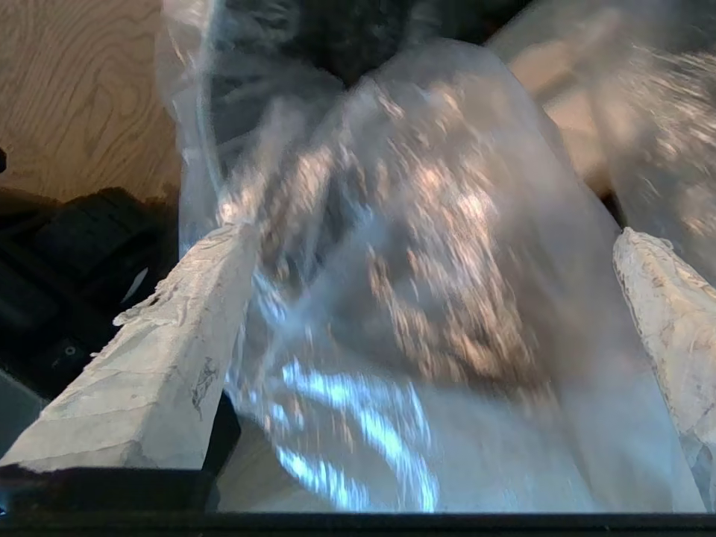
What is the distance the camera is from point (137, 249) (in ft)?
1.52

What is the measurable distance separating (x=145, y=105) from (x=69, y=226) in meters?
0.14

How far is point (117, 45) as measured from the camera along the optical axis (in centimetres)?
46.4

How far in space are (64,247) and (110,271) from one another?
39 mm

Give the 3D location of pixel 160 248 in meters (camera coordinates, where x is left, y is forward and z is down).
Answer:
(0.192, 0.490, -0.019)

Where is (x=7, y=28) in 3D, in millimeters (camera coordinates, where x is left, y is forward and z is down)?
(330, 482, -227)

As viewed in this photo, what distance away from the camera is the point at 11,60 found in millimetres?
493

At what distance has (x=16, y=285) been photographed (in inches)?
13.33

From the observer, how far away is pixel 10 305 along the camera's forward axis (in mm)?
326

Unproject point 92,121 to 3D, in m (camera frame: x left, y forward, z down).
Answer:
(0.261, 0.497, -0.145)

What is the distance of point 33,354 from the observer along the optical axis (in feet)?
1.06

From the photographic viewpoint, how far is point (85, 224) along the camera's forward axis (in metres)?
0.43

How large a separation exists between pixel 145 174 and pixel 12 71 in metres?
0.16

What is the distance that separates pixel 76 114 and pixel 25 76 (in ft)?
0.19

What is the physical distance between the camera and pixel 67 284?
368mm

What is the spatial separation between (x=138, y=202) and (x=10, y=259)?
0.498ft

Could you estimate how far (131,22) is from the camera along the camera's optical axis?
0.45 meters
